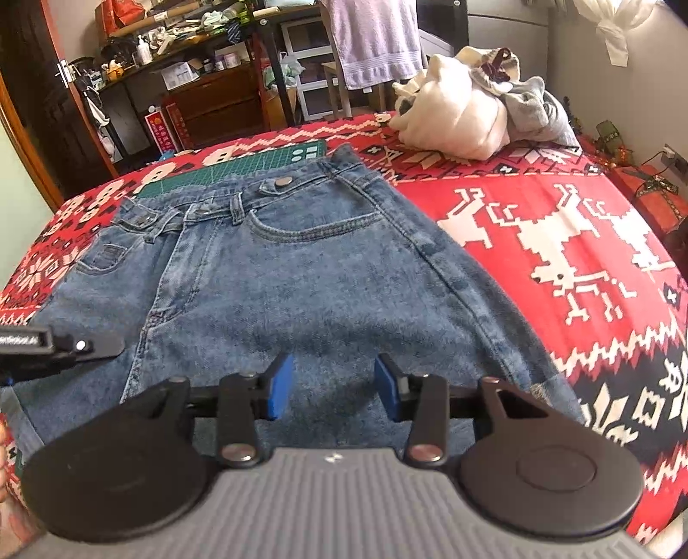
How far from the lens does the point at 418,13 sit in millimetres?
1164

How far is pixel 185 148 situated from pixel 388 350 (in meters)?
2.043

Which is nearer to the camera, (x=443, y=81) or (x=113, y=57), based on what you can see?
(x=443, y=81)

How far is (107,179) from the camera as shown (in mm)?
1663

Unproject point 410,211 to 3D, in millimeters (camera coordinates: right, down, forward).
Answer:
(64, -59, 256)

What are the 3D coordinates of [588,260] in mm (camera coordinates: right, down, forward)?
(205, -18, 196)

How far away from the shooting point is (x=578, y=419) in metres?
0.125

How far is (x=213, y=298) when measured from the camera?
22.6 cm

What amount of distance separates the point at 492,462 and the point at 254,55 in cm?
183.2

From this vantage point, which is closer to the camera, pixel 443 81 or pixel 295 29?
pixel 443 81

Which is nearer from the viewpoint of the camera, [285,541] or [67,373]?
[285,541]

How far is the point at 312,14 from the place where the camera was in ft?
3.808

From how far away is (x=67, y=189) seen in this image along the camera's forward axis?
5.698 feet

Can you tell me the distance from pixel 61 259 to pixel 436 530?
54.6 centimetres

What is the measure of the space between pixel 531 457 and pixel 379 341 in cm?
13.8

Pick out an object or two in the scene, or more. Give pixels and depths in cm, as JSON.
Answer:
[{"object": "jeans", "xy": [275, 275], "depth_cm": 23.3}, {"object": "green cutting mat", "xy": [214, 171], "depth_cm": 40.6}]

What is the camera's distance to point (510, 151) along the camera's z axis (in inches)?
12.41

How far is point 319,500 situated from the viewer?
43mm
